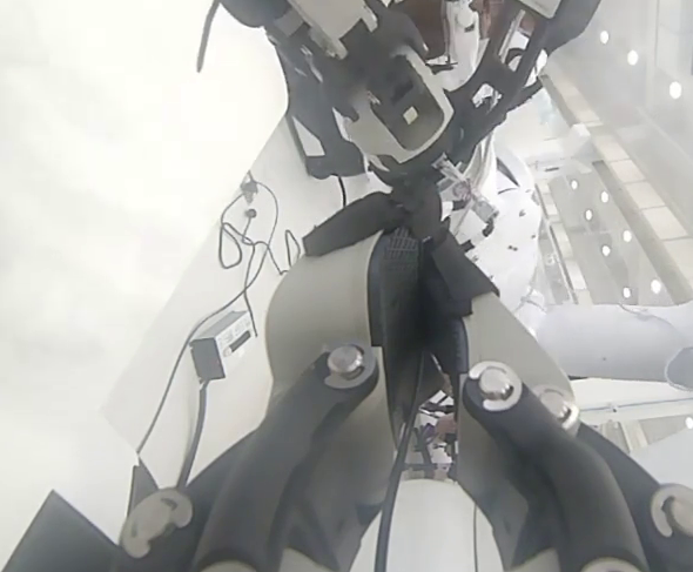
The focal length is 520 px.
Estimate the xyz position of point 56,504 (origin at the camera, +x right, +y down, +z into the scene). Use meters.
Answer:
(-0.160, 0.123, 0.347)

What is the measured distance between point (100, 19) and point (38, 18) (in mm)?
66

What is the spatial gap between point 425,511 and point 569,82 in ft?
22.864

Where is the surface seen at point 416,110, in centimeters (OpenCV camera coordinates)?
(3.2, -7.7, 22.1)

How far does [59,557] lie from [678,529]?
1.191 ft

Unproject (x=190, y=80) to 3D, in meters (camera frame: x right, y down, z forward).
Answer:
(-0.147, -0.207, 0.542)

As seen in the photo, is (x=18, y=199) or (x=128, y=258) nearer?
(x=18, y=199)

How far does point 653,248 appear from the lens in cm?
505.2

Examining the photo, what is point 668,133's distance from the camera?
532.8cm

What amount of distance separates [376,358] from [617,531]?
0.052 meters

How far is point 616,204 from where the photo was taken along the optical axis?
5.577 meters

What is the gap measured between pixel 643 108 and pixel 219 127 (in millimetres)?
6638

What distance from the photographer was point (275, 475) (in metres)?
0.082

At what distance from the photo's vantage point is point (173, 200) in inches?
19.26

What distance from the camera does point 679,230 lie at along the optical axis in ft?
16.594

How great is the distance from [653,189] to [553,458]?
6553mm

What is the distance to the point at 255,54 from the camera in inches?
27.69

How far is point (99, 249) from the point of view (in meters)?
0.400

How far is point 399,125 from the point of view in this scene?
221 mm
